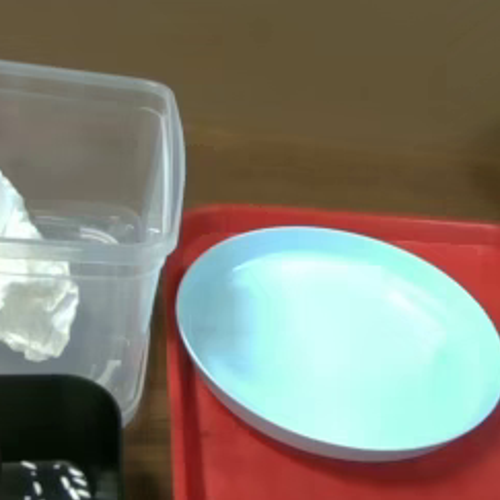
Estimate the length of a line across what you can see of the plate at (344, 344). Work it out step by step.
Real size ~ 18.1 cm
Edge pixels: (180, 292), (498, 398)
Size in the image = sqrt((498 - 180)**2 + (398 - 292)**2) = 335 px
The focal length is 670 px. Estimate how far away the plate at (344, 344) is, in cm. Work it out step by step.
Depth = focal length * real size / size in the image = 670 * 18.1 / 335 = 36.2 cm
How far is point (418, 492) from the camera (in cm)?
30.6
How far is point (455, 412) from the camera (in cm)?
34.2
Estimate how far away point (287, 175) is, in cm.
56.3
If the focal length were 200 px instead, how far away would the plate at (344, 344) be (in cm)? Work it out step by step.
Depth = focal length * real size / size in the image = 200 * 18.1 / 335 = 10.8 cm
